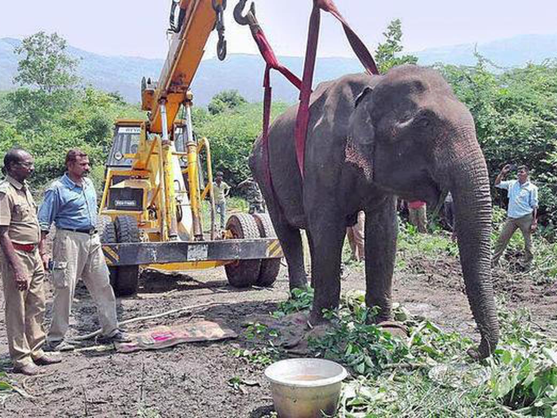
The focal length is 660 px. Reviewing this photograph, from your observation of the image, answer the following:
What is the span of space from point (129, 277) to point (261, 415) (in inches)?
192

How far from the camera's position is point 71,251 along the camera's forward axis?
622cm

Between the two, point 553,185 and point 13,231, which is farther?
point 553,185

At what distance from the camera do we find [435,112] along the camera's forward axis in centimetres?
502

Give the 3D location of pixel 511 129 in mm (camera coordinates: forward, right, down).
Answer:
(16761, 5896, -2004)

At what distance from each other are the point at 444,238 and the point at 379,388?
1077 centimetres

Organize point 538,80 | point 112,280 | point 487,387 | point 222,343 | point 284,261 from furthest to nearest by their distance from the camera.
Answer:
point 538,80 → point 284,261 → point 112,280 → point 222,343 → point 487,387

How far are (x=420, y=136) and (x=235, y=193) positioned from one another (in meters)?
21.8

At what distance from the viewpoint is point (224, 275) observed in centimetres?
1163

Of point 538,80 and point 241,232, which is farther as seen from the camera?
point 538,80

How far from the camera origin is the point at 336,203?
19.8 feet

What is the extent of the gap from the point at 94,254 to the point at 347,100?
2844 mm

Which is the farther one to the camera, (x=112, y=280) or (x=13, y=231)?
(x=112, y=280)

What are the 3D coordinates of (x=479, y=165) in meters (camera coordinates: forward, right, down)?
(4.76, 1.45, -0.32)

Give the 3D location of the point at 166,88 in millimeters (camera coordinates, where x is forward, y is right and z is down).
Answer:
(9418, -1582, -1699)

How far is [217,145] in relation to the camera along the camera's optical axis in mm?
28783

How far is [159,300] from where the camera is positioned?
8910 millimetres

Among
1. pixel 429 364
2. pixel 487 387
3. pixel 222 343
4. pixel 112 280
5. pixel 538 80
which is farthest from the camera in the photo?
pixel 538 80

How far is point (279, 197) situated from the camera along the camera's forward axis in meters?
7.43

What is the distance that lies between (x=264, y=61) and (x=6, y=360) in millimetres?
3889

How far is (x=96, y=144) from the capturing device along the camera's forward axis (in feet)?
108

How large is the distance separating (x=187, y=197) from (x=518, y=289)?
17.0ft

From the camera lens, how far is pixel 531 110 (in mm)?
17315
